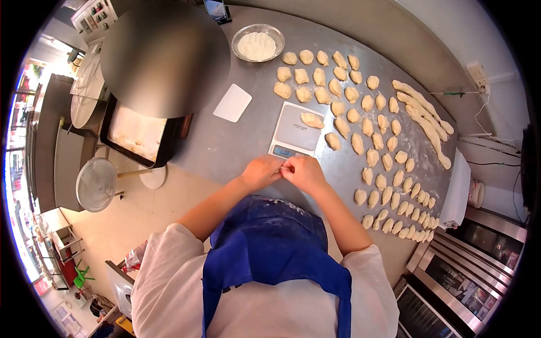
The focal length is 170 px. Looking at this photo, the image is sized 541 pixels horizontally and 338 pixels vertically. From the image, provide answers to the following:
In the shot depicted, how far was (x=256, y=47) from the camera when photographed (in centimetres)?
53.3

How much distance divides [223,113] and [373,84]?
0.60 m

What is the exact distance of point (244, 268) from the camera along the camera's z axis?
0.20 m

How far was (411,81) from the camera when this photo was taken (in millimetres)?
560

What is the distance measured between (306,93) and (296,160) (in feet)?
0.91

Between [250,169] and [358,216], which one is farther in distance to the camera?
[358,216]

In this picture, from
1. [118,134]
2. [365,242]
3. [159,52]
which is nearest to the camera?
[365,242]

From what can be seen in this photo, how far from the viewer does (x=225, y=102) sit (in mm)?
564

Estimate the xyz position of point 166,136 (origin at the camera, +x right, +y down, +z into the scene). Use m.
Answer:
(-0.346, -0.102, 0.492)

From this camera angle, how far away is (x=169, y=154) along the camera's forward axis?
0.55 meters

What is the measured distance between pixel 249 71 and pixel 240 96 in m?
0.11

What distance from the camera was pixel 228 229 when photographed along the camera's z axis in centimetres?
41.2

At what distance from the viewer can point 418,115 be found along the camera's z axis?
1.816 feet

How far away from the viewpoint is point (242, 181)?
0.45 metres

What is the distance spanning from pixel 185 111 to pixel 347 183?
0.65 metres

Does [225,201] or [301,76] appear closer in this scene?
[225,201]

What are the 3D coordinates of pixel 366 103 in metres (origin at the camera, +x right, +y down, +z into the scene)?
(0.365, -0.242, 0.553)

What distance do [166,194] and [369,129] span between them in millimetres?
1517

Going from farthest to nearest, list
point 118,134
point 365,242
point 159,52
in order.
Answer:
point 118,134, point 159,52, point 365,242

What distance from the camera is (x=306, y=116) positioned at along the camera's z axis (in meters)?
0.53

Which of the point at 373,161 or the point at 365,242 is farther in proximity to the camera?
the point at 373,161

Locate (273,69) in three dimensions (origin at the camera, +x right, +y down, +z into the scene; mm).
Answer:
(9, -360, 566)

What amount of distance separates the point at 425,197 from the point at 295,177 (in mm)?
718
